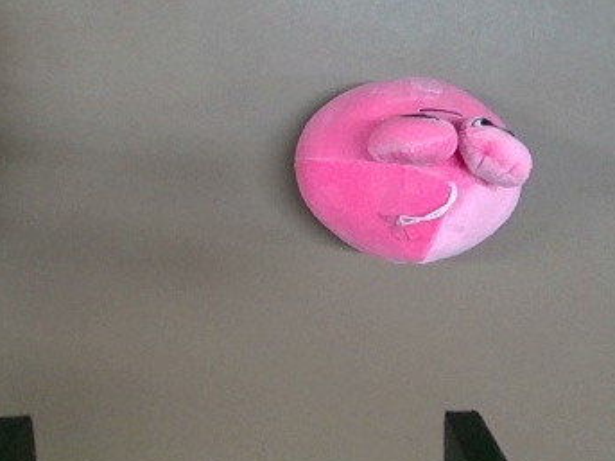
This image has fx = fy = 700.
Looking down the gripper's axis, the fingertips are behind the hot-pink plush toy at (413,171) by 13.4 in.
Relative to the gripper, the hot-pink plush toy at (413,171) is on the right.
